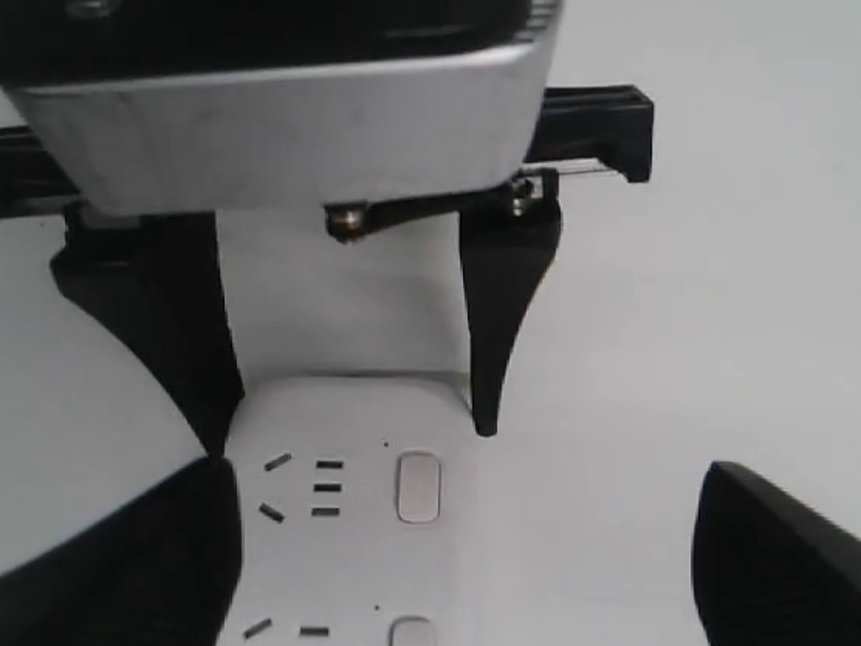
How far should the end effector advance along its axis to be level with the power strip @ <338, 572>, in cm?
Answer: Roughly 6.6 cm
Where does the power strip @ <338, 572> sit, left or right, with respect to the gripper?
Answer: Left
